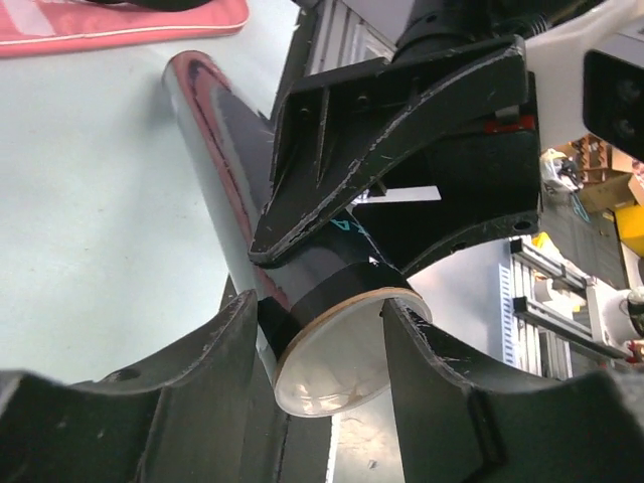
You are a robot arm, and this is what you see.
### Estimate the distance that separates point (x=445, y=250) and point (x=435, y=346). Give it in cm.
About 11.9 centimetres.

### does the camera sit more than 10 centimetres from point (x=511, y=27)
Yes.

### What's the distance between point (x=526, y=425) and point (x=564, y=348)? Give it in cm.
Around 98.5 centimetres, point to point.

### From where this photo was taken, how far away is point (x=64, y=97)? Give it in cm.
About 37.0 centimetres.

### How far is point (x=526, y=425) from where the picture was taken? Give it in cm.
The depth is 4.8 centimetres.

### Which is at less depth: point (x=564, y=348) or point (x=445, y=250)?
Point (x=445, y=250) is in front.

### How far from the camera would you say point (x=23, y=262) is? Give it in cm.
It's about 31.8 centimetres away.

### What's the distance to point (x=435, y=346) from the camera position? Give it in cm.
I'd estimate 9.0 centimetres.

